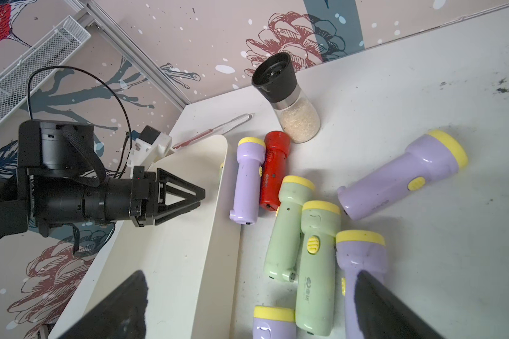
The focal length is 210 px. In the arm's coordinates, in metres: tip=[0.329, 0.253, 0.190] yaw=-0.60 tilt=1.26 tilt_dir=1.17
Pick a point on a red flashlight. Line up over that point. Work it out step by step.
Red flashlight: at (276, 139)
Where the gripper would land: (346, 328)
Error right in the picture ~ -0.035 m
Error up in the picture ~ 0.233 m
Picture right, in the arm's axes = (cos(yaw), sin(yaw)) = (cos(-0.60), sin(-0.60)) = (0.825, -0.565)
Picture up, in the arm's axes = (-sin(yaw), cos(yaw)) = (0.565, 0.825)
Move = error right * picture right + error up * picture up = -0.035 * (0.825, -0.565) + 0.233 * (0.565, 0.825) = (0.103, 0.212) m
New position = tip + move = (0.329, 0.253) + (0.103, 0.212) = (0.432, 0.465) m
Length of the move = sqrt(0.103**2 + 0.212**2) = 0.236 m
Lined up before the move (within 0.02 m)? 0.236 >= 0.02, so no
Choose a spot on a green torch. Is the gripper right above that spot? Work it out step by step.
Green torch: at (321, 214)
Where the gripper would land: (346, 328)
Error right in the picture ~ 0.010 m, ignoring height (the point only appears left of the landing spot because of the viewpoint)
Error up in the picture ~ 0.092 m
Picture right, in the arm's axes = (cos(yaw), sin(yaw)) = (cos(-0.60), sin(-0.60)) = (0.825, -0.565)
Picture up, in the arm's axes = (-sin(yaw), cos(yaw)) = (0.565, 0.825)
Move = error right * picture right + error up * picture up = 0.010 * (0.825, -0.565) + 0.092 * (0.565, 0.825) = (0.060, 0.070) m
New position = tip + move = (0.329, 0.253) + (0.060, 0.070) = (0.389, 0.323) m
Length of the move = sqrt(0.060**2 + 0.070**2) = 0.092 m
Lined up (within 0.02 m)? 0.092 >= 0.02, so no
